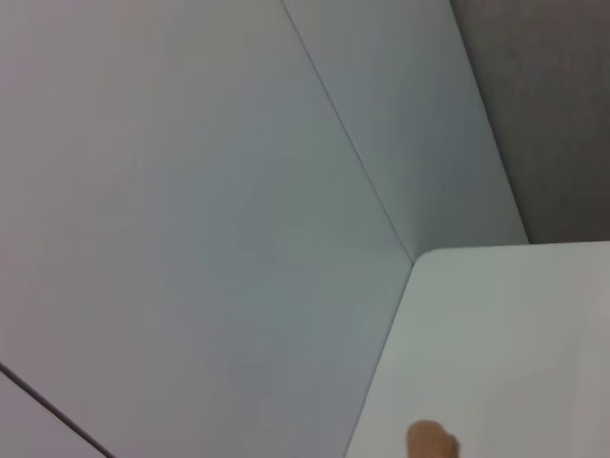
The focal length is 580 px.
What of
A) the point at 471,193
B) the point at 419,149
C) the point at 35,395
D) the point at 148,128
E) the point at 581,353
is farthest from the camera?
the point at 471,193

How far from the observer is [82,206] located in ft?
1.185

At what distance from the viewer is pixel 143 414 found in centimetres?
39.3

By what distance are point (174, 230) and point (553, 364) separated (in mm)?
368

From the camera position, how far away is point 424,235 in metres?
0.745

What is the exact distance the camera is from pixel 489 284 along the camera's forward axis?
0.646 m

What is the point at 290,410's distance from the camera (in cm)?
52.0

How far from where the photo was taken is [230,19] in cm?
46.9

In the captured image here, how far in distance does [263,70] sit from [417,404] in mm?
353

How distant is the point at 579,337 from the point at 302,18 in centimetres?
39.6

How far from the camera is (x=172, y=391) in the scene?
41.5 cm

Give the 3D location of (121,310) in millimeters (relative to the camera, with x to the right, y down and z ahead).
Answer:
(-116, 52, 382)

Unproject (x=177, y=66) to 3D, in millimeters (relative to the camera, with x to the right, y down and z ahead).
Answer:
(-88, -120, 424)

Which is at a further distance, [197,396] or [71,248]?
[197,396]

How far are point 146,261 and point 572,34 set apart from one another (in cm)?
68.3

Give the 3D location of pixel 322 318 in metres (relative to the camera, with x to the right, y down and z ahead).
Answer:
(0.023, 0.085, 0.565)

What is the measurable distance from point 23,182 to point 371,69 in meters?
0.424

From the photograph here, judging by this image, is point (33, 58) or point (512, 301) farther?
point (512, 301)

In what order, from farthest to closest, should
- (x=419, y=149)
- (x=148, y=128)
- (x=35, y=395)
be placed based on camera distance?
(x=419, y=149), (x=148, y=128), (x=35, y=395)

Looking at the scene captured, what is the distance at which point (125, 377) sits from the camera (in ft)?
1.257

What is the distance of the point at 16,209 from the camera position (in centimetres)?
32.9

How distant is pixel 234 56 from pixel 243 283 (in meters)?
0.185

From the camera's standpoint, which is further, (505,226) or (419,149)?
(505,226)
